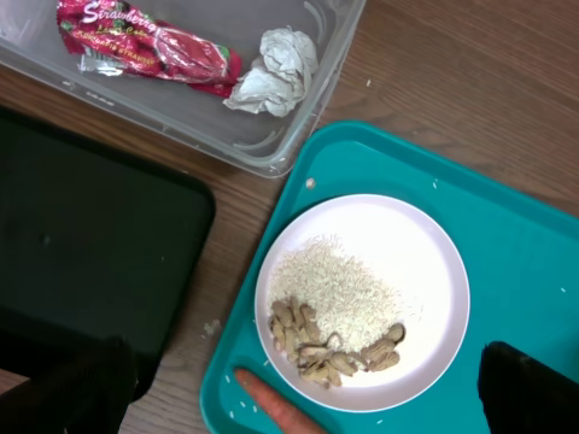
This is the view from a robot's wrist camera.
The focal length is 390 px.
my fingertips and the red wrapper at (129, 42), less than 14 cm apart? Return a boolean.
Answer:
False
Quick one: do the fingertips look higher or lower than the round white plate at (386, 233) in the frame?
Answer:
In the frame, the fingertips appear lower than the round white plate at (386, 233).
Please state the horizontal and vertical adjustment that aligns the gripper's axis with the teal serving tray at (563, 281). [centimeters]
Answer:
Shift 24.4 cm right and 14.5 cm down.
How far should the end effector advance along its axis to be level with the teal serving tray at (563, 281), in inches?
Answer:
Approx. 9.3 in.
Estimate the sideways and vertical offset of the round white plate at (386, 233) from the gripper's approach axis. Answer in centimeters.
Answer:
Shift 6.9 cm right and 9.4 cm down.
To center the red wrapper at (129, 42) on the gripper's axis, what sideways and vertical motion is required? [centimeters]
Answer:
Go 14.1 cm left and 6.2 cm up.
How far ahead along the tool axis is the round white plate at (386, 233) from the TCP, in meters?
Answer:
0.238 m more.
